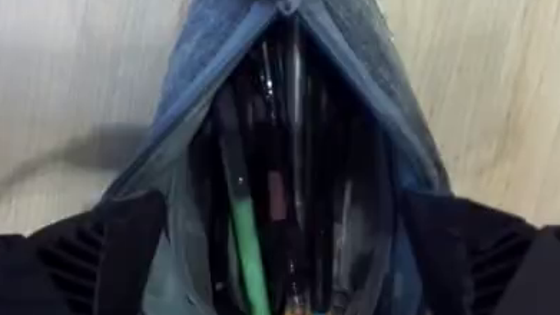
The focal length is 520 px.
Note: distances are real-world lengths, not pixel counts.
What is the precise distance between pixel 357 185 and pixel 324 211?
0.020m

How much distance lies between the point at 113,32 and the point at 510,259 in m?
0.215

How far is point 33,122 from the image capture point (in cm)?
26.5

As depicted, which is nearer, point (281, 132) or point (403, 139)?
point (403, 139)

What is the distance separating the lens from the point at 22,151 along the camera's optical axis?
0.266 meters

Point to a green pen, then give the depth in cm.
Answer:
(245, 259), 25.0 cm

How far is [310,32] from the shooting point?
0.209 meters

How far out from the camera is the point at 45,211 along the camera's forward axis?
0.271 meters

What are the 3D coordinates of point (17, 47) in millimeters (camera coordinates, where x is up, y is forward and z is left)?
(54, 261, 130)

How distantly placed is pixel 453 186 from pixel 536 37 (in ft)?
0.321

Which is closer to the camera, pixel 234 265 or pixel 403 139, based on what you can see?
pixel 403 139

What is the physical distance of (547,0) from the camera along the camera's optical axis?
0.300 meters

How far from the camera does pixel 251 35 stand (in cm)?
21.1

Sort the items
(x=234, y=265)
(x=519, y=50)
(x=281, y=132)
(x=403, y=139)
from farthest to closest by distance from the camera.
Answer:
(x=519, y=50)
(x=234, y=265)
(x=281, y=132)
(x=403, y=139)

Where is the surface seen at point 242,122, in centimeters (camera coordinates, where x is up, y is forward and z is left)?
(1.6, 24.1, 1.7)

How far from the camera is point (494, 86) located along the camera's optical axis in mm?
301

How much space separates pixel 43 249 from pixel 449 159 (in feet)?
0.752

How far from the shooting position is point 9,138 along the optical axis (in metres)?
0.264
